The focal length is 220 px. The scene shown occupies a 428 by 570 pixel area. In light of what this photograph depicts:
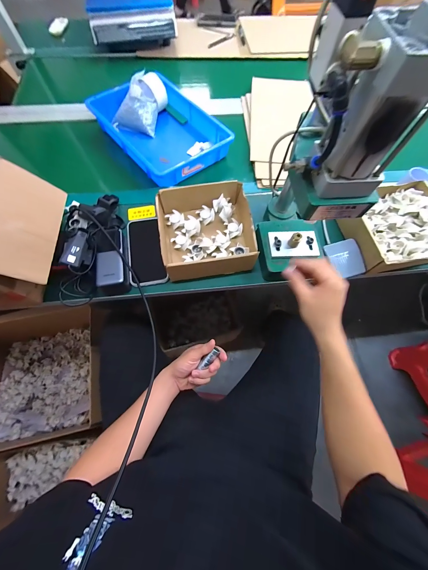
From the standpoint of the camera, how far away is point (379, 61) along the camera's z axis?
0.599ft

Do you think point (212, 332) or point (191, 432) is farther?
point (212, 332)

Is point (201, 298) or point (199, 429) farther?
point (201, 298)

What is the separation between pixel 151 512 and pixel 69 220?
575 millimetres

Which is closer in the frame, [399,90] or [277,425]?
[399,90]

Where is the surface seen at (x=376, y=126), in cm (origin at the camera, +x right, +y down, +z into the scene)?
(16.2, -15.8, 22.1)

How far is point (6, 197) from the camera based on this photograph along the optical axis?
35.9 cm

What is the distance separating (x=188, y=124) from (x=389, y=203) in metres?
0.585

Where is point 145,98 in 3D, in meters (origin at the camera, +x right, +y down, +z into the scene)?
(-0.187, -0.508, 0.605)

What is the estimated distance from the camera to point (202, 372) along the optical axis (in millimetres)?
457

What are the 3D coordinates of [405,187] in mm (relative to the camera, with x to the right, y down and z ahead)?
(452, -230, 523)

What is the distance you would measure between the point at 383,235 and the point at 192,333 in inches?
33.72

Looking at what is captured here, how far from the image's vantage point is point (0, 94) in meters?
1.517

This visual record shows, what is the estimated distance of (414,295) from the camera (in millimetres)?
1234

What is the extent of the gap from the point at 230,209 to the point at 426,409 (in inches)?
49.71

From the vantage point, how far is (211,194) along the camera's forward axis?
0.532 metres

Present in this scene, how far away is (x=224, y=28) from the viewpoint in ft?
2.884

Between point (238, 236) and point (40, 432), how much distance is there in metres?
1.060

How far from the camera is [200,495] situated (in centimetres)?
37.5

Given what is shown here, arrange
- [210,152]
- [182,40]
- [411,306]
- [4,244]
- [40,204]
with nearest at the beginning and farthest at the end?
[4,244] < [40,204] < [210,152] < [182,40] < [411,306]

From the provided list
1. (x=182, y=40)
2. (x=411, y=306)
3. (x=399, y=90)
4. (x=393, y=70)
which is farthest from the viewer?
(x=411, y=306)

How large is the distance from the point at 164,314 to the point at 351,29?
3.292 ft

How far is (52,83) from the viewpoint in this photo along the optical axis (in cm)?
88.1
